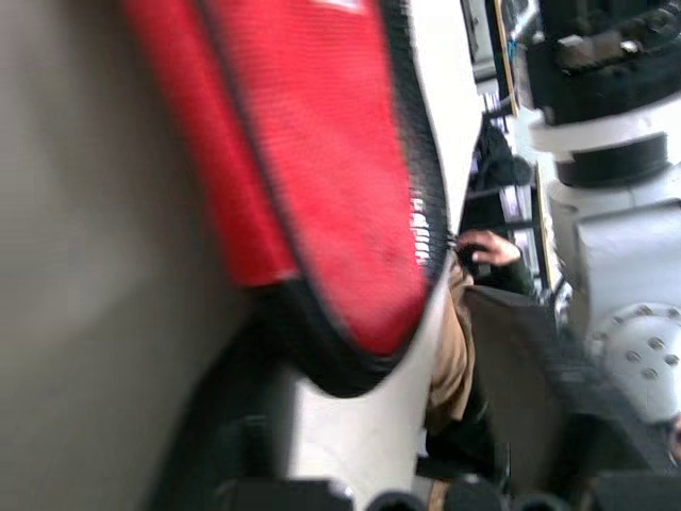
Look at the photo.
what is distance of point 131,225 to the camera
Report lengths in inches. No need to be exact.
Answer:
3 inches
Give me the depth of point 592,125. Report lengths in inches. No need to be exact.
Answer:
6 inches
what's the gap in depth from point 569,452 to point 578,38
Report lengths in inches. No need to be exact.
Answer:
3 inches
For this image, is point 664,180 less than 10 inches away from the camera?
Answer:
yes
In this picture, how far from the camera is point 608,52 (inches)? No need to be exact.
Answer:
6 inches
